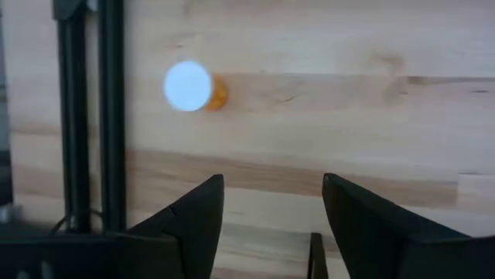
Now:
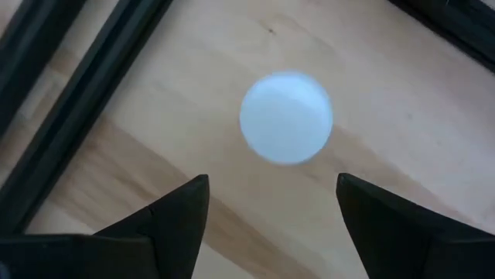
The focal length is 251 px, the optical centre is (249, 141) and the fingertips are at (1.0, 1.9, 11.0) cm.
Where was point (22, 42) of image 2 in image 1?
[71, 140]
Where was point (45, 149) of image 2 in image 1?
[109, 188]
